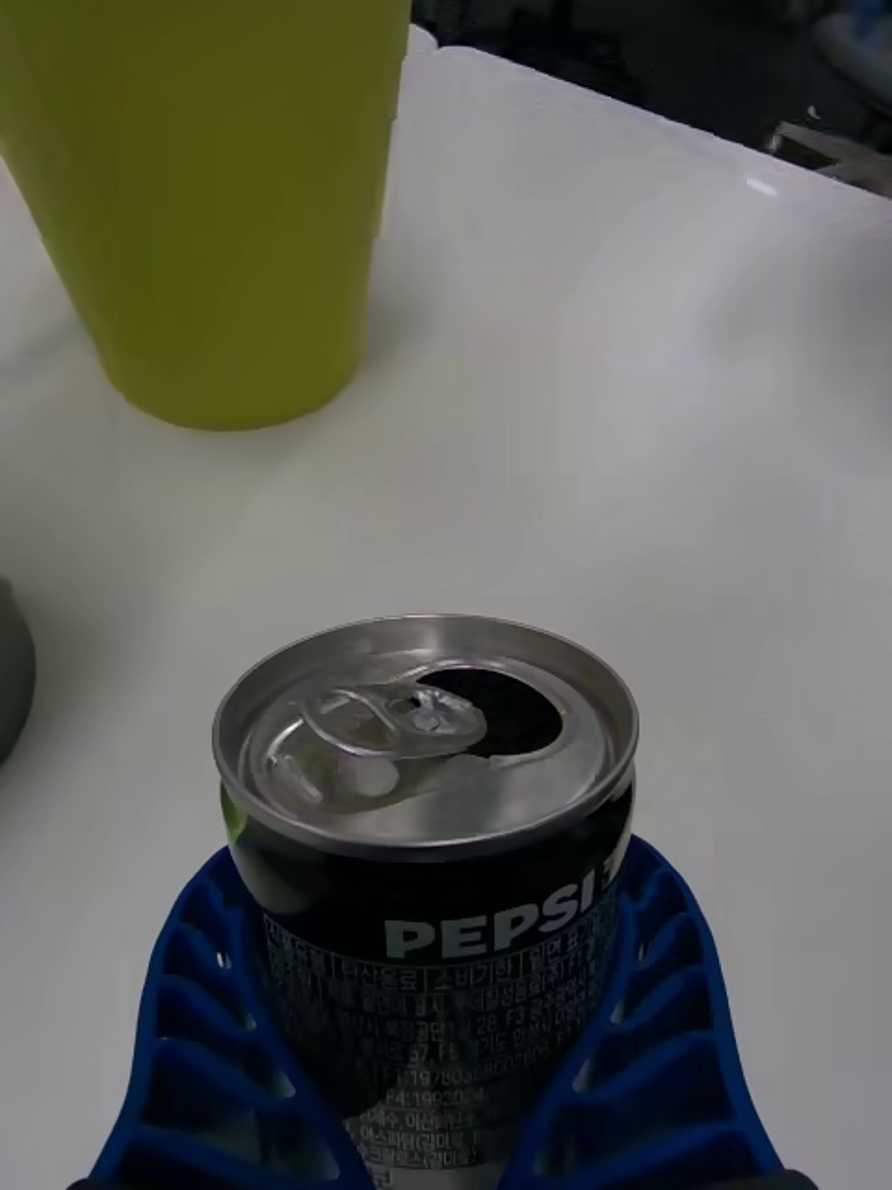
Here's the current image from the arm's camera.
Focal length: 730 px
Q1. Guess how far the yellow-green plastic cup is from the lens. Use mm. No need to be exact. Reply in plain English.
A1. That's 282 millimeters.

